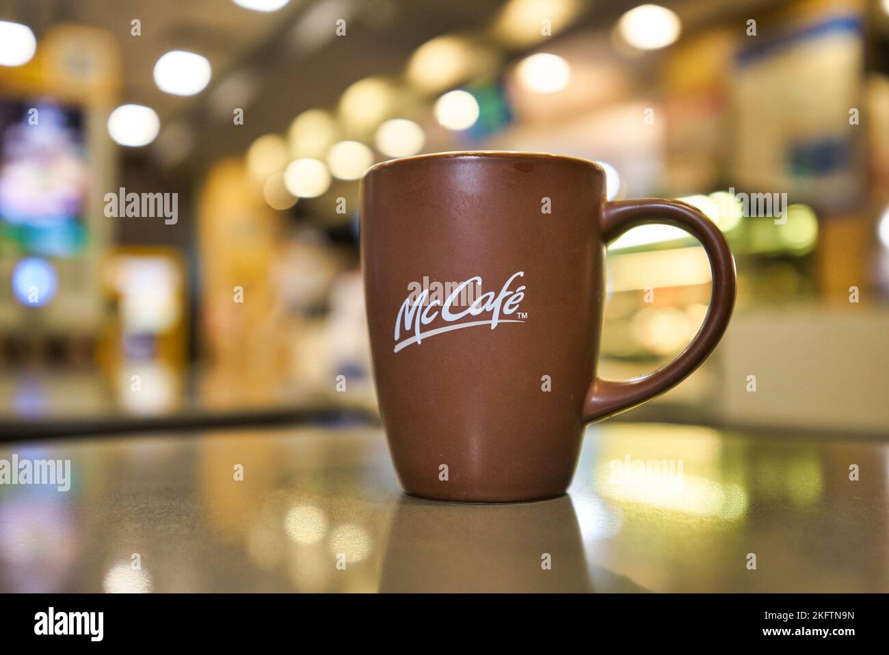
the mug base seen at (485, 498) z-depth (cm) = 38.9
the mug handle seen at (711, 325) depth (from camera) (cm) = 38.5
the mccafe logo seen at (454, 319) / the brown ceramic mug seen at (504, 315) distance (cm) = 1.6
